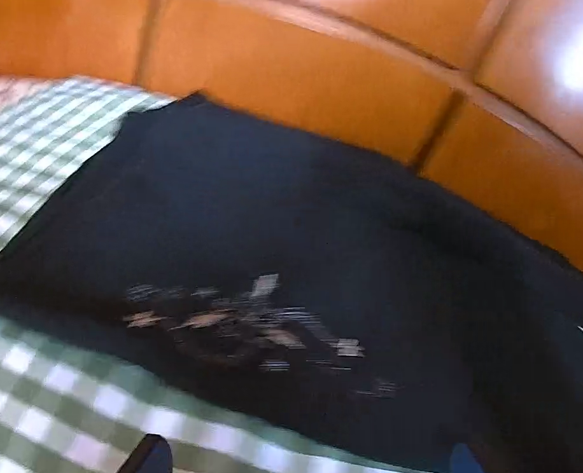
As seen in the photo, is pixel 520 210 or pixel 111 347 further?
pixel 520 210

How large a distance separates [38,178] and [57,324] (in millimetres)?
161

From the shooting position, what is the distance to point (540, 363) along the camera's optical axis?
0.793 feet

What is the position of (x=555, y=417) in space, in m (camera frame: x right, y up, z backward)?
(0.187, -0.117, -0.205)

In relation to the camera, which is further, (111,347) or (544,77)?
(544,77)

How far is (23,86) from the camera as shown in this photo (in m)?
0.385

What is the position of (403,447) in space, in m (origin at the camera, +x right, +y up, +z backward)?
(0.055, -0.101, -0.163)

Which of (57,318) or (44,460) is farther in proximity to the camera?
(57,318)

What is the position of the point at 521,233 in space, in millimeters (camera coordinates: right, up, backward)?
(330, 20, -495)

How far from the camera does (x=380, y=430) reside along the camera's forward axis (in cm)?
16.6

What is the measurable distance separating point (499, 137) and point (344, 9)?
0.244 meters

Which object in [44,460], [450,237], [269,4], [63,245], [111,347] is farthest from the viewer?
[269,4]

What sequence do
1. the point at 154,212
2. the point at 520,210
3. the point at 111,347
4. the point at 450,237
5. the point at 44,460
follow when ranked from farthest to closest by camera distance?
1. the point at 520,210
2. the point at 450,237
3. the point at 154,212
4. the point at 111,347
5. the point at 44,460

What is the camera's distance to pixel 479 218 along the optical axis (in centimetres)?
36.2

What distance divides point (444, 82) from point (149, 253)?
0.385m

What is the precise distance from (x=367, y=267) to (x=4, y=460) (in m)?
0.237

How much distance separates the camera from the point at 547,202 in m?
0.464

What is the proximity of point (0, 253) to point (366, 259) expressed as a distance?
0.784ft

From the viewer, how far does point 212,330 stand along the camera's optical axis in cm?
18.2

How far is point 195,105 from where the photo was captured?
14.04 inches

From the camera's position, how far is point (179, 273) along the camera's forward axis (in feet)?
0.669

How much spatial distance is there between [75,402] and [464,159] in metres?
0.482

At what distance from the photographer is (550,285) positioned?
343 millimetres
